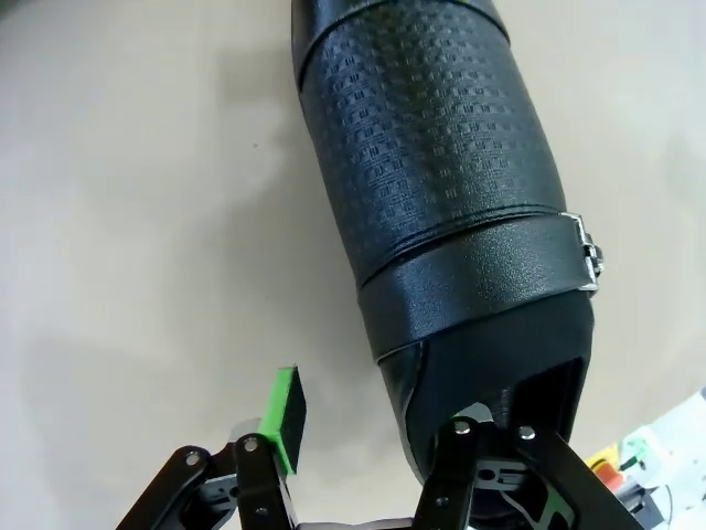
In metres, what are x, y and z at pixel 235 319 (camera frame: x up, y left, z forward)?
(-0.023, 0.057, 0.185)

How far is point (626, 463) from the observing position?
0.465m

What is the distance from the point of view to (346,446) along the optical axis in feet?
0.742

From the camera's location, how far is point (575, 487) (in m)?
0.073

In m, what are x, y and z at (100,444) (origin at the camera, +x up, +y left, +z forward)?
(-0.109, 0.160, 0.201)

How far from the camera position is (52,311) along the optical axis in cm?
16.7

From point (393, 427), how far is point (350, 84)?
0.622 ft

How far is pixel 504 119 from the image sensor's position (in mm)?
105

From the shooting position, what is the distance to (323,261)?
18.1cm

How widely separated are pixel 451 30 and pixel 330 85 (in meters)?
0.042

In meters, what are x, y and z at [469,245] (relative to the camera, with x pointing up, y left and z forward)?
(0.007, -0.029, 0.099)

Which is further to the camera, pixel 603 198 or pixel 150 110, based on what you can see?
pixel 603 198

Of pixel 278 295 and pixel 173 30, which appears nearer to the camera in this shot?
pixel 173 30

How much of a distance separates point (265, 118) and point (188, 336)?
10.9 cm

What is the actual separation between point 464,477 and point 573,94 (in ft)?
0.608

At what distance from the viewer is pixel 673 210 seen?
0.207 metres

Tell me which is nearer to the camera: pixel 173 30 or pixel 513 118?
pixel 513 118

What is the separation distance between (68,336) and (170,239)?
0.279ft

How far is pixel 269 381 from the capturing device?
7.89 inches

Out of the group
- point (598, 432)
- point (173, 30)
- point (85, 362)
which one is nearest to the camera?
point (173, 30)

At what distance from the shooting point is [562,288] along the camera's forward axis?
0.098 meters

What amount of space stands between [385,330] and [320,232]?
76 mm

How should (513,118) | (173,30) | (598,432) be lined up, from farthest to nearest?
(598,432) → (173,30) → (513,118)
